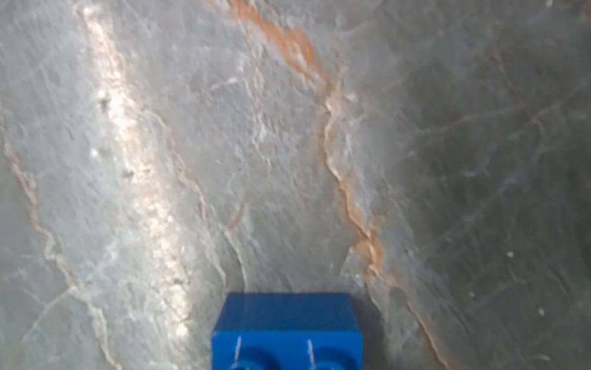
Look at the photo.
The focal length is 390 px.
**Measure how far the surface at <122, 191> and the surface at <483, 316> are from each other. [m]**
0.096 m

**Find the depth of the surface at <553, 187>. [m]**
About 0.098 m from the camera.

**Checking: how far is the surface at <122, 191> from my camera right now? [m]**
I'd say 0.097 m.

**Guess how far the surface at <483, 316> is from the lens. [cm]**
Around 10.2 cm.

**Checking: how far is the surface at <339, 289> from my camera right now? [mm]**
The depth is 101 mm.

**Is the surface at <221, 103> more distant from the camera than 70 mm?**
yes

